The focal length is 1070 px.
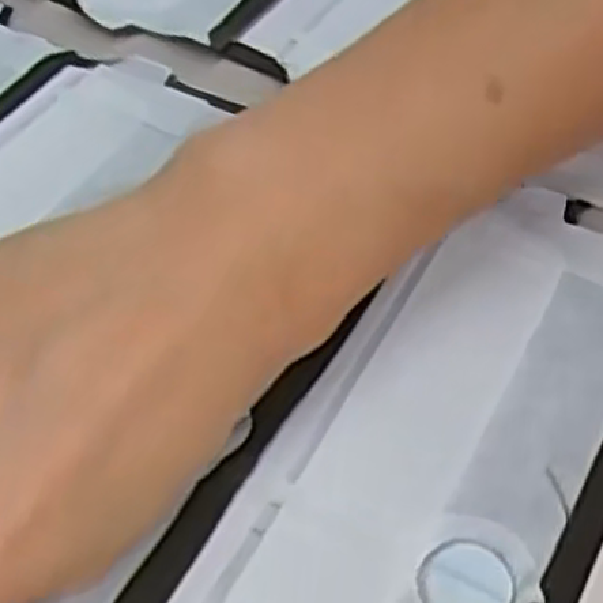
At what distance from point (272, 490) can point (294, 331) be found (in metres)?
0.05

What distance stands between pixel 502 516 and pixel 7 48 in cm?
25.1

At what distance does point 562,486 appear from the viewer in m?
0.27

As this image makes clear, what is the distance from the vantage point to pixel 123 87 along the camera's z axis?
37.1cm

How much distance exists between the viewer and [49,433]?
209 millimetres

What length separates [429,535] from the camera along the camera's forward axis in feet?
0.86

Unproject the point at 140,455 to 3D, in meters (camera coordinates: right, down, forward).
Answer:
(-0.033, 0.031, 0.222)

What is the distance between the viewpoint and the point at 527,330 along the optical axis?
0.30 m

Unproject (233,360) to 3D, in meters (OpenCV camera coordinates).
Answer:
(-0.015, 0.013, 0.234)

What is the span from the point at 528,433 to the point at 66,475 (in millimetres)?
124

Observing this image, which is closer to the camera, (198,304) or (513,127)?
(198,304)

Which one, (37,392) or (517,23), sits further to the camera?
(517,23)

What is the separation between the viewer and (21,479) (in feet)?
0.68

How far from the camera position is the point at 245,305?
233 millimetres

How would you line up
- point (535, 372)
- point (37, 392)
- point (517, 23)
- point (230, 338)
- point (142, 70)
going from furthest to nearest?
point (142, 70)
point (535, 372)
point (517, 23)
point (230, 338)
point (37, 392)

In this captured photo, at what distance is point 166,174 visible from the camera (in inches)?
9.44

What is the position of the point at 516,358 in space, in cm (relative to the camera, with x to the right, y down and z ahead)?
(5.8, 1.5, 29.1)

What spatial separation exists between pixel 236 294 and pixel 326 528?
0.226 feet

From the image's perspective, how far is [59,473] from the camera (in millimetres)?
210

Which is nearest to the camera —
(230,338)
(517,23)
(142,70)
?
(230,338)

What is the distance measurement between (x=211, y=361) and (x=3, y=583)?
0.06m

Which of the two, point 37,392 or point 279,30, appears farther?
point 279,30

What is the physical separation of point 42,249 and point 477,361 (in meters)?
0.12
